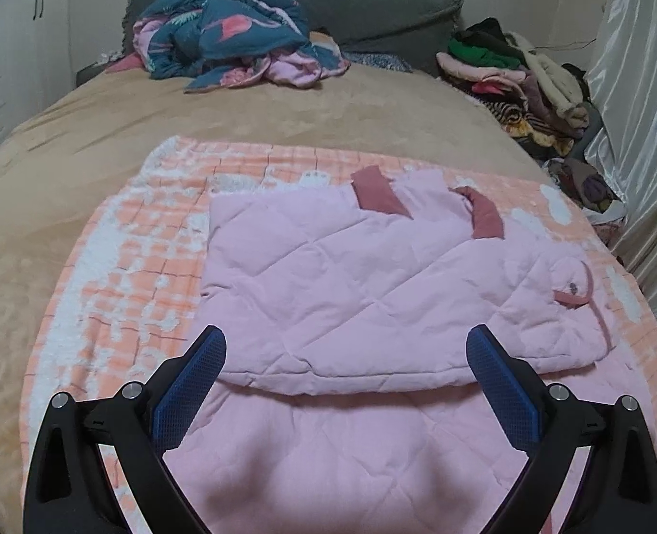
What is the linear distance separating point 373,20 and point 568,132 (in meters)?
1.367

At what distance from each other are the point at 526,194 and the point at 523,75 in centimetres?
119.8

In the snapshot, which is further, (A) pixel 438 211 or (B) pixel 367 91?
(B) pixel 367 91

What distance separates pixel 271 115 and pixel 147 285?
53.3cm

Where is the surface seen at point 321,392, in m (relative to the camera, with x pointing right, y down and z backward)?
(-0.005, 0.086, -0.191)

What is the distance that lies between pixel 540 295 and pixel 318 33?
175.9 centimetres

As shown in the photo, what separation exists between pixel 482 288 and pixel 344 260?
0.128 m

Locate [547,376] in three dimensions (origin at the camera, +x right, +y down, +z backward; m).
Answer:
(0.228, 0.120, -0.233)

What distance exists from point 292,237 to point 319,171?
0.252m

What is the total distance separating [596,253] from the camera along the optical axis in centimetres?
45.4

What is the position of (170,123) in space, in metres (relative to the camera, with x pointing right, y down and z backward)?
(-0.382, -0.332, -0.570)

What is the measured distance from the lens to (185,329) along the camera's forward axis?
0.256 meters

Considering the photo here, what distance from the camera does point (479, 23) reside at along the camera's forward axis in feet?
4.010

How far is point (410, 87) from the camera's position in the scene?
1100mm

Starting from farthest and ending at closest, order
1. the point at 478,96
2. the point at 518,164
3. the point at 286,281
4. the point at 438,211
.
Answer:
the point at 478,96 > the point at 518,164 > the point at 438,211 > the point at 286,281

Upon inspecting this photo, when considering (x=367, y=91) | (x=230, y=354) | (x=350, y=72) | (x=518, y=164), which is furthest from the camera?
(x=350, y=72)

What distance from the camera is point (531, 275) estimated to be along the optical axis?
26.3 cm

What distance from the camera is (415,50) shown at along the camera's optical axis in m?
1.424

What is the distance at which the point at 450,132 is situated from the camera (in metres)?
0.748

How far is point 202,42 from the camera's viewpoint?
0.711 m

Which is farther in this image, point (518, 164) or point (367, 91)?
point (367, 91)

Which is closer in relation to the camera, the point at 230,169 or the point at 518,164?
the point at 230,169

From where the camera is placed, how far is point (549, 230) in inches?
18.88
